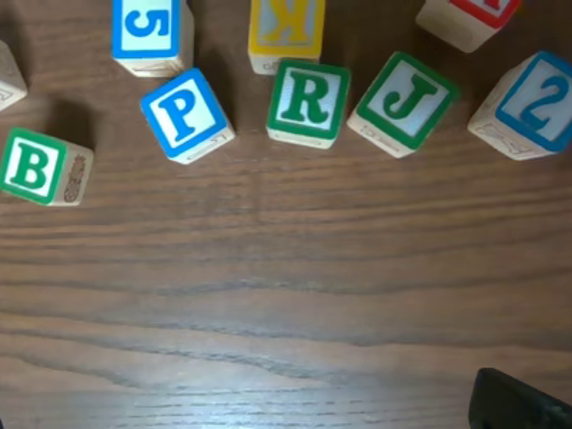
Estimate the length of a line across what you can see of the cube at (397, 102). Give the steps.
Real span ≈ 3.0 cm
Edges: (372, 84), (433, 128)
Apparent span = √((433 − 372)² + (128 − 84)²) = 75 px
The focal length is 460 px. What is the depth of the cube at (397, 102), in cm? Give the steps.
Distance = focal length × real span / apparent span = 460 × 3.0 / 75 = 18.4 cm
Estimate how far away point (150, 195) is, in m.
0.236
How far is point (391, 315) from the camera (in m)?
0.224
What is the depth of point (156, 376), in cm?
24.6
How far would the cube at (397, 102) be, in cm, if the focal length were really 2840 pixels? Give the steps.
Distance = focal length × real span / apparent span = 2840 × 3.0 / 75 = 113.6 cm
